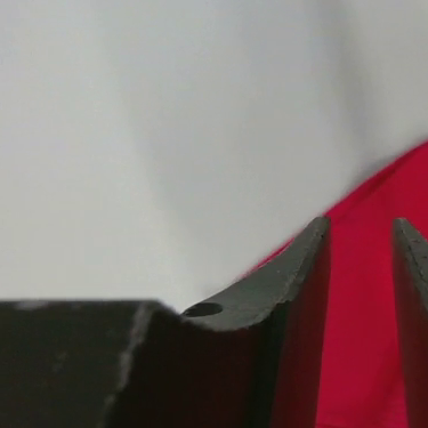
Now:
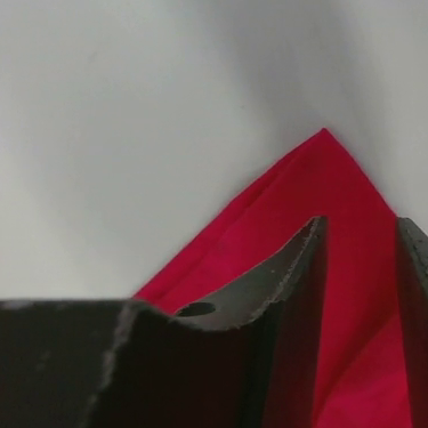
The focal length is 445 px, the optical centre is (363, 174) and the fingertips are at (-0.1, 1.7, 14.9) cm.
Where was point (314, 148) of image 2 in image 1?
[424, 152]
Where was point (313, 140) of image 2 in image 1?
[422, 147]
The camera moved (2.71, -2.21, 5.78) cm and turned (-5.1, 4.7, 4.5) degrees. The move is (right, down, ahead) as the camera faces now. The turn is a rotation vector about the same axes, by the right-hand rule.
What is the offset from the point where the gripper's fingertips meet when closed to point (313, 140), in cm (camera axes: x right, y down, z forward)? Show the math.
In image 1: (422, 147)
Lens distortion: small
With the camera's turn undone = (422, 147) rotated by (5.1, -4.7, -4.5) degrees = (382, 104)
Parallax in x = 382 - 313 = 69 px
Pixels from centre = 382 - 363 = 19 px
Depth = (focal length * move right - pixels from centre * move ahead) / parallax = (445 * 2.71 - 19 * 5.78) / 69 = (1205.95 - 109.82) / 69 = 1096.13 / 69 = 15.9 cm
Right of the camera = (x - centre x) * depth / focal length = (313 - 363) * 15.9 / 445 = -1.8 cm
Down from the camera = (y - centre y) * depth / focal length = (140 - 174) * 15.9 / 445 = -1.2 cm
Offset = (right, down, depth) - fingertips = (-1.8, -1.2, 15.9) - (-0.1, 1.7, 14.9) = (-1.7, -2.9, 1.0) cm
Between the fingers? no
